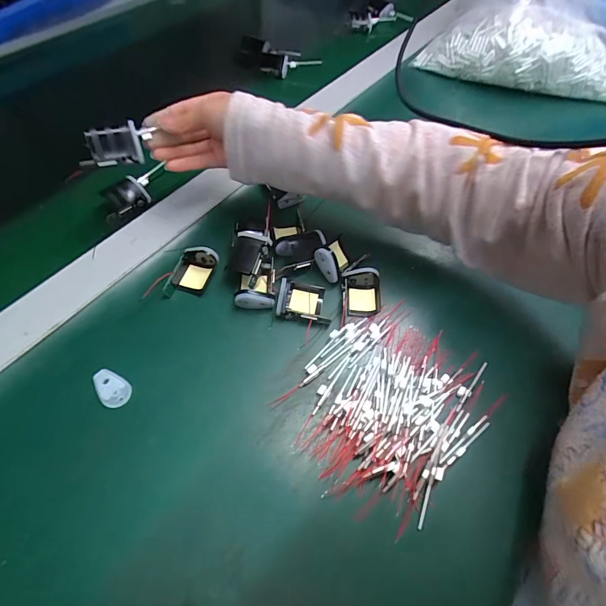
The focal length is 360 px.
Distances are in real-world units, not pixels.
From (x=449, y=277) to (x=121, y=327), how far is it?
0.332m

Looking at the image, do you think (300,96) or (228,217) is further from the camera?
(300,96)

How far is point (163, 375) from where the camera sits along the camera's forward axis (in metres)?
0.304

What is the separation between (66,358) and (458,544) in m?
0.342

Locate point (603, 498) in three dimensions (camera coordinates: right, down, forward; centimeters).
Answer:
(16.1, 10.5, 19.2)

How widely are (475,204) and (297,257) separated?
0.553 feet

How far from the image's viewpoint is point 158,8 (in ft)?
2.391

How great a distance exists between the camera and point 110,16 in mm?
729

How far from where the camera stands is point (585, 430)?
229 millimetres

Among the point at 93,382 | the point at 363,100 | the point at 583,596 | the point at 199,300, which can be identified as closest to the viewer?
the point at 583,596

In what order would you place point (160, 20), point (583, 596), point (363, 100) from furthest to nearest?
point (160, 20) → point (363, 100) → point (583, 596)

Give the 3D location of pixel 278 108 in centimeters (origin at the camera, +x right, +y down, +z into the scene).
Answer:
(-2.1, -16.2, 29.8)

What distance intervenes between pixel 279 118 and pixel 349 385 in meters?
0.229

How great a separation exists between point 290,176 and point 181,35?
27.83 inches

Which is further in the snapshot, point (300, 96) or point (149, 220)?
point (300, 96)

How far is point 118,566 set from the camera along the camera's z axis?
9.65 inches

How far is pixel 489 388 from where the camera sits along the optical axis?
12.14 inches

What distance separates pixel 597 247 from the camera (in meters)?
0.236

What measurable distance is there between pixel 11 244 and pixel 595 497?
19.42 inches

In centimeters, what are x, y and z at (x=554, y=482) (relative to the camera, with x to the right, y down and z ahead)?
(17.0, 12.1, 24.2)

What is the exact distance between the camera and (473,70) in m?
0.570

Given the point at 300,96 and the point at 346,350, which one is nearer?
the point at 346,350

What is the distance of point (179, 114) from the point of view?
1.079 ft
